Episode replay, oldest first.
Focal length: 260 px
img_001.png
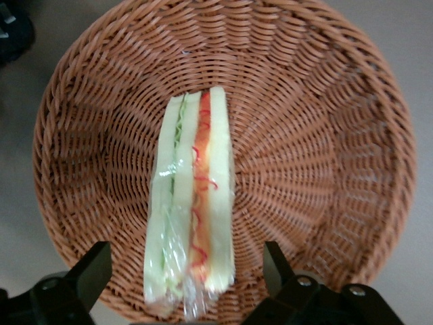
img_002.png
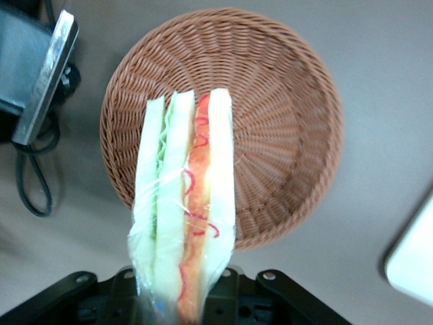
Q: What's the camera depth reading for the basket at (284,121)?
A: Maybe 348 mm.
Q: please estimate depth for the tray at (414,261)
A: The depth is 391 mm.
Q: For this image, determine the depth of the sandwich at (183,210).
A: 122 mm or so.
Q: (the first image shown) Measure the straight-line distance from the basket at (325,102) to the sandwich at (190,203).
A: Estimated: 144 mm.
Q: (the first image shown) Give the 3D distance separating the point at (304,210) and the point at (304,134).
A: approx 71 mm
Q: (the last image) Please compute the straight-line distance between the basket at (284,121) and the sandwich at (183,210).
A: About 262 mm, straight-line.
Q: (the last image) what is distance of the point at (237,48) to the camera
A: Around 324 mm.
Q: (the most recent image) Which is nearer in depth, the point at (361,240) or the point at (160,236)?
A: The point at (160,236) is closer to the camera.
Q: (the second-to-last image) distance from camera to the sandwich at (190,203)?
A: Approximately 156 mm.
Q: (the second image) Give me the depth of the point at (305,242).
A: About 399 mm.
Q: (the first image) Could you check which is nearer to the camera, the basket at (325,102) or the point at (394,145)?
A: Closer: the point at (394,145)
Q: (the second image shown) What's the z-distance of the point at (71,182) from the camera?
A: It's 396 mm away.
